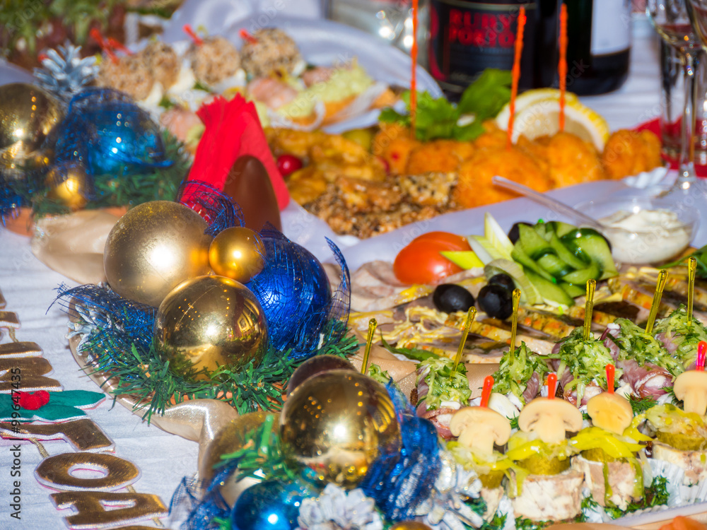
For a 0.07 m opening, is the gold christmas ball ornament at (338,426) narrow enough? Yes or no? yes
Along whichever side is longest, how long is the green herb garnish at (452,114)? It comes to about 0.119 m.
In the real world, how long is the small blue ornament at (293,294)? About 0.073 m.
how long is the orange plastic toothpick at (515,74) I make the orange plastic toothpick at (515,74) about 0.114 m.
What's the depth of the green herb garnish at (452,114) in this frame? It's 0.996 m away.
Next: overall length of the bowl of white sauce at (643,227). I make the bowl of white sauce at (643,227) about 0.085 m.
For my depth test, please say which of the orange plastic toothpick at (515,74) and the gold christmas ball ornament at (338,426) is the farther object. The orange plastic toothpick.
